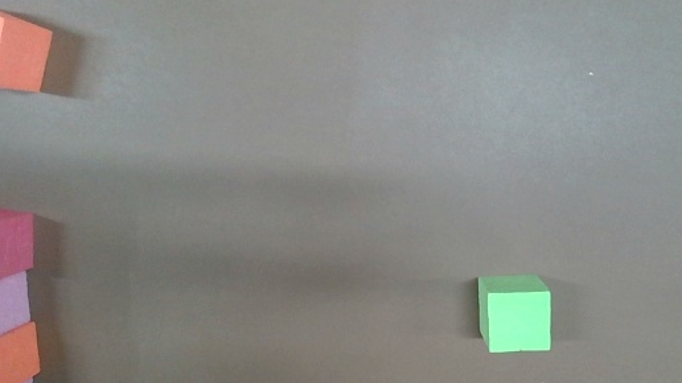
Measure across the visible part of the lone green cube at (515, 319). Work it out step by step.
True span ~ 7.8 cm
Edge pixels: (513, 275), (517, 351)
Span in the image = sqrt((517 - 513)**2 + (351 - 275)**2) = 76 px
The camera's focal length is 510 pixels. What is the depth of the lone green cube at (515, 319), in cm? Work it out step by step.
Depth = focal length * true span / span in the image = 510 * 7.8 / 76 = 52.3 cm
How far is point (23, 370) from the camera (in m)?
0.536
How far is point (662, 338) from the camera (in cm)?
54.8
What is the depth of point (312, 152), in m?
0.516
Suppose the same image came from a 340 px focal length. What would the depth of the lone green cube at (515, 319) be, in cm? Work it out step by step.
Depth = focal length * true span / span in the image = 340 * 7.8 / 76 = 34.9 cm
